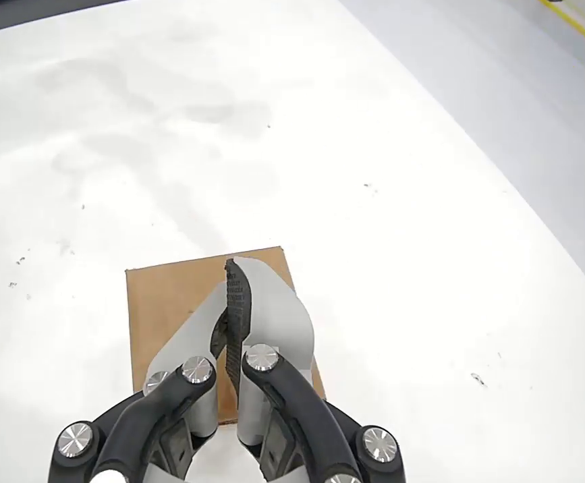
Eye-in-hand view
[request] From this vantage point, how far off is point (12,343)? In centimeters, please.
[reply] 19.2 cm
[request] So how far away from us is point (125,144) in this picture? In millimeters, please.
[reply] 299 mm
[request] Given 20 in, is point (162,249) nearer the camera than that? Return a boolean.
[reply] true
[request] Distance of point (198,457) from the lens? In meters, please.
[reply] 0.180 m
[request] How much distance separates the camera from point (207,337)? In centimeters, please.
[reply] 9.4 cm
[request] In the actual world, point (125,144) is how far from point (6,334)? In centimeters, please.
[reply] 19.4 cm
